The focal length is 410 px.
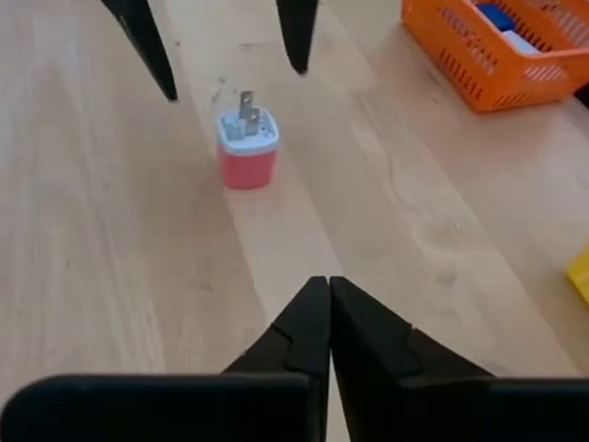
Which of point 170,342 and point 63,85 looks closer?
point 170,342

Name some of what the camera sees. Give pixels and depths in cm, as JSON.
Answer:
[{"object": "small pink plug", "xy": [248, 149], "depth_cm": 20.4}]

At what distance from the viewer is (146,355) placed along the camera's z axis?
0.568 ft

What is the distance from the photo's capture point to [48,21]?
0.941 feet

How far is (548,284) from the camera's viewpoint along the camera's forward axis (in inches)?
8.83

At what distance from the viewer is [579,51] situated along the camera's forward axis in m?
0.260

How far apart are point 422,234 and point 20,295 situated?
20.4 centimetres

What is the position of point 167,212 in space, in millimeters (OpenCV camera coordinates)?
(-67, -4, 214)

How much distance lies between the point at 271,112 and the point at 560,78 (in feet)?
0.670

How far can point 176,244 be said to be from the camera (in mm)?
204

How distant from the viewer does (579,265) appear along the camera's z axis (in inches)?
8.54

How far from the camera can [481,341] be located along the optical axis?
0.199 m

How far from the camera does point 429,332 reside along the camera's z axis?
0.651ft

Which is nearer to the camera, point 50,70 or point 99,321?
point 99,321

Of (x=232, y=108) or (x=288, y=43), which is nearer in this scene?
(x=288, y=43)

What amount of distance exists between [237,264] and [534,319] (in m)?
0.157

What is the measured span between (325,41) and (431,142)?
0.402 ft

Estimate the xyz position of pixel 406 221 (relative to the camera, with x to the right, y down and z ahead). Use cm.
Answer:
(6.4, 0.0, 23.5)
